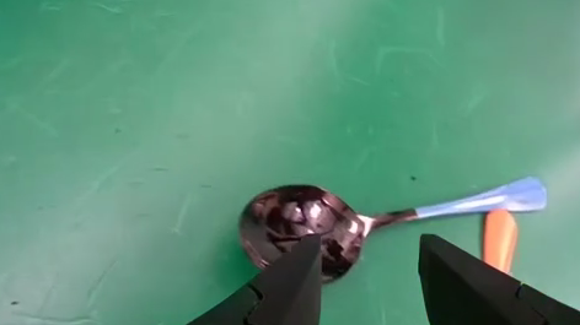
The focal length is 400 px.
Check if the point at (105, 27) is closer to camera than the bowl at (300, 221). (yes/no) No.
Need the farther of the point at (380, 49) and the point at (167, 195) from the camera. The point at (380, 49).
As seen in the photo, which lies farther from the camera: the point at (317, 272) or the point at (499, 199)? The point at (499, 199).
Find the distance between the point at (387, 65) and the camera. 22.3 centimetres.
